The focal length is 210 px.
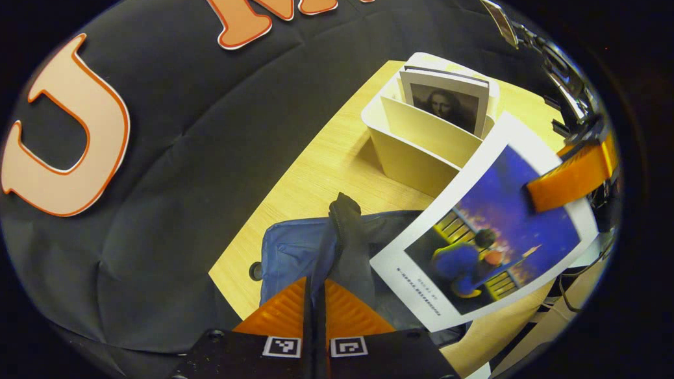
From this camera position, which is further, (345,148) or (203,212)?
(345,148)

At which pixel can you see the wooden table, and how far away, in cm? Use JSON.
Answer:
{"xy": [315, 173], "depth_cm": 55.6}

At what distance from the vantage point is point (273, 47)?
30.8 cm

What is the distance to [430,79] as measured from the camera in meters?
0.309

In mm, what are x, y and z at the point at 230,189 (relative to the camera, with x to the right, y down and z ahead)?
(-241, 0, 429)

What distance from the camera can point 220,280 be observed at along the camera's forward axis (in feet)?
1.569

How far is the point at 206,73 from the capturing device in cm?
23.5

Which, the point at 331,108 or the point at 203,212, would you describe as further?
the point at 331,108

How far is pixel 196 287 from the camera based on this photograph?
42.2 centimetres

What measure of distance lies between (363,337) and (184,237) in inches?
18.19

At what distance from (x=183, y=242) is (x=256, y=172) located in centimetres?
26.3

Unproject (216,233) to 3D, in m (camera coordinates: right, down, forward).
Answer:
(-0.303, 0.129, 0.452)

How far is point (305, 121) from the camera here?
536 millimetres

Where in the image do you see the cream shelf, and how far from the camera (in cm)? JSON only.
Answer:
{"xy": [412, 147], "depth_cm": 31.8}

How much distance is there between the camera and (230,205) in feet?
1.487

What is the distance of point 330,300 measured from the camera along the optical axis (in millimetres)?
104

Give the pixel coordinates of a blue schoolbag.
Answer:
(289, 251)

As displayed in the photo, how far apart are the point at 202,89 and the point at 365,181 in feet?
1.366

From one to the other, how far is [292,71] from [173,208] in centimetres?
42.0

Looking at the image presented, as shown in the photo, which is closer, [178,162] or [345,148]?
[178,162]

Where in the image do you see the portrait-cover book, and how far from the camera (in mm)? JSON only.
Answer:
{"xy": [448, 105], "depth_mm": 344}
